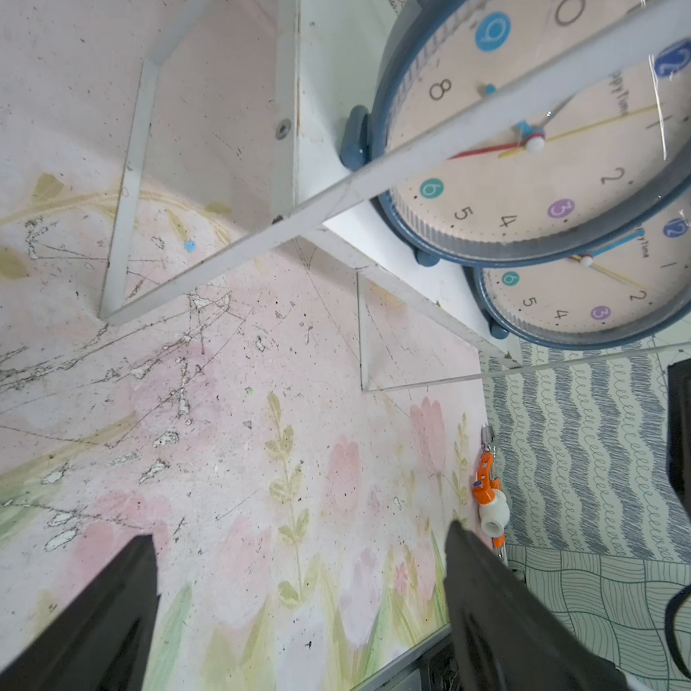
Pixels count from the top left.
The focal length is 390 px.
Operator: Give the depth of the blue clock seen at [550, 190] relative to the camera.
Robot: 16 cm
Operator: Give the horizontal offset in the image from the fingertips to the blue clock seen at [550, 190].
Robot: Right 11 cm
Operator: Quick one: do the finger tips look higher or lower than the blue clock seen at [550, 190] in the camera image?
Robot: Lower
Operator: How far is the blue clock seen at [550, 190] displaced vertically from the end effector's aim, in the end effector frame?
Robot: Up 7 cm
